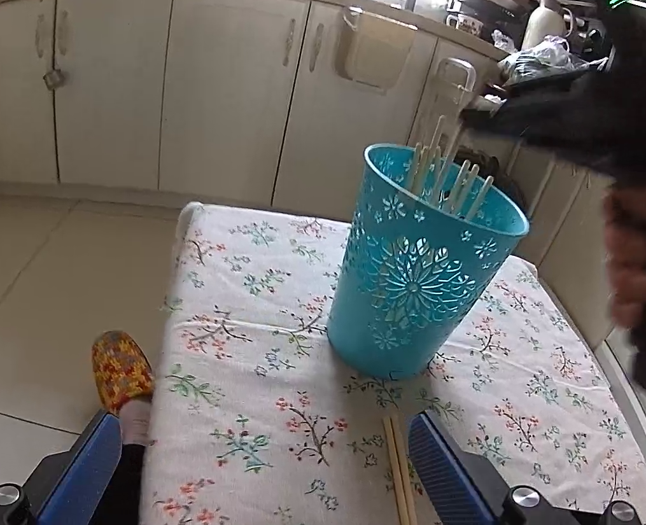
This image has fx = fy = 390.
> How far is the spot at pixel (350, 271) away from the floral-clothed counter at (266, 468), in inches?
Estimated: 6.0 inches.
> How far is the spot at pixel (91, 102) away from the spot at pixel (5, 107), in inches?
Estimated: 13.4 inches.
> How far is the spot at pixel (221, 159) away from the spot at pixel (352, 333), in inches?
Estimated: 39.0 inches.
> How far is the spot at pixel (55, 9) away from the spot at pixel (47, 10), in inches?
Estimated: 1.2 inches.
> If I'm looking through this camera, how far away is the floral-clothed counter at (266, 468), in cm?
The floral-clothed counter at (266, 468) sits about 22.4 centimetres away.
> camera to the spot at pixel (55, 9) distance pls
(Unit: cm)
About 77.2 centimetres from the camera.
